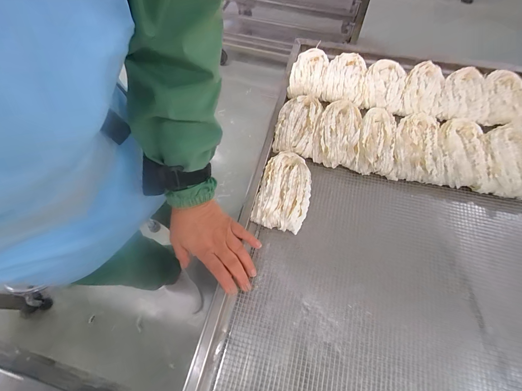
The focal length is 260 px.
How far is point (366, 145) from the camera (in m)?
0.493
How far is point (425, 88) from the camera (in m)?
0.536
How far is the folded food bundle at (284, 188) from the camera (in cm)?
47.1
